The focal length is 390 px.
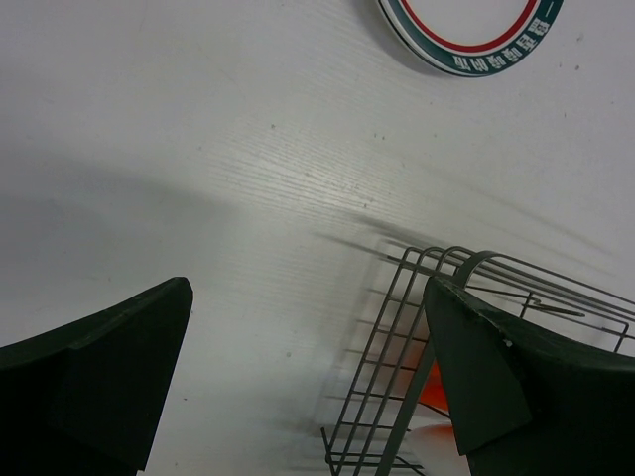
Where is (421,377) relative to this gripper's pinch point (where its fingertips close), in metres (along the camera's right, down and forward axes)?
(0.072, 0.072, 0.095)

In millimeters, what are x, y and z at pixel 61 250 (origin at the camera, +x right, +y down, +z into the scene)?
(-171, 8, 252)

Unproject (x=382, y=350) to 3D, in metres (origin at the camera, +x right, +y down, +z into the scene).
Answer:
(0.056, 0.097, 0.332)

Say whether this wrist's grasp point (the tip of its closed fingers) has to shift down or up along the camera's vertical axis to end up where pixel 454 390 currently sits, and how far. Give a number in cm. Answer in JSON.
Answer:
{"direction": "down", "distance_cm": 3.0}

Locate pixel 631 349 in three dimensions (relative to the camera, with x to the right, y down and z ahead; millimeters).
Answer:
(429, 152, 516)

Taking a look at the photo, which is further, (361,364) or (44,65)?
(361,364)

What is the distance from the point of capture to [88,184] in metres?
0.25

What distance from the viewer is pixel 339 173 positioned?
0.32 metres

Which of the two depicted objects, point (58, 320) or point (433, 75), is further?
point (433, 75)

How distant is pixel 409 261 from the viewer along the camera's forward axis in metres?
0.36

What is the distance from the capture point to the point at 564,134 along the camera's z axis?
1.306 ft

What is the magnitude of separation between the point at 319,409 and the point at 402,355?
92mm

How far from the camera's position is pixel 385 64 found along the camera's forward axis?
310 mm

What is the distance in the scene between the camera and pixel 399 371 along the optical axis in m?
0.37

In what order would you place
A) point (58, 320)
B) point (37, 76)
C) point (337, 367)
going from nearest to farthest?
point (37, 76), point (58, 320), point (337, 367)

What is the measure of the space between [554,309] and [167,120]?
0.45 m

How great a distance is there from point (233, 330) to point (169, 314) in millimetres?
189

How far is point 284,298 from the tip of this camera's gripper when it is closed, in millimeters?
174

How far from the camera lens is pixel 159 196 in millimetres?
268

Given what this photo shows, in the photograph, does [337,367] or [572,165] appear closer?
[337,367]

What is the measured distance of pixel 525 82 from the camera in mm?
366

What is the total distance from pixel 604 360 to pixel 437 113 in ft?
1.01

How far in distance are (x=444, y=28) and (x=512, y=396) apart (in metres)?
0.32

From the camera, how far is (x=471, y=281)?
0.39m

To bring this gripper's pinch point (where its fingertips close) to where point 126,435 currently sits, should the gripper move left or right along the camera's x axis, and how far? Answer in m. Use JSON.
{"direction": "left", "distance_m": 0.044}

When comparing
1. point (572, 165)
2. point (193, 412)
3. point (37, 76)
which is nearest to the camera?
point (37, 76)

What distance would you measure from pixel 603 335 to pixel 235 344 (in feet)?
1.55
